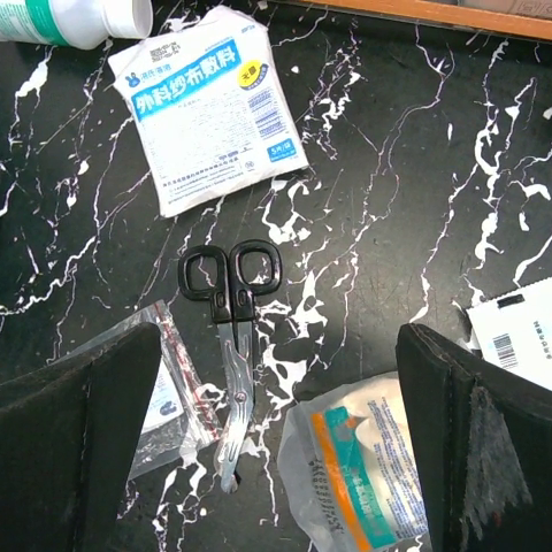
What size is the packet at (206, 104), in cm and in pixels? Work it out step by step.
Physical span ~ 10.3 cm
Opposite edges: (180, 31), (237, 189)
Span in pixels = sqrt((237 - 180)**2 + (189 - 31)**2) = 168 px
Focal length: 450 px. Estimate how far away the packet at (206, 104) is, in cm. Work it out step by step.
Distance = focal length * physical span / span in pixels = 450 * 10.3 / 168 = 27.6 cm
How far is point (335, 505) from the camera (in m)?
0.244
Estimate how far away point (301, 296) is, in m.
0.269
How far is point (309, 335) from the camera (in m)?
0.266
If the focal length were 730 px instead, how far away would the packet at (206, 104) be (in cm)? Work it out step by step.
Distance = focal length * physical span / span in pixels = 730 * 10.3 / 168 = 44.8 cm
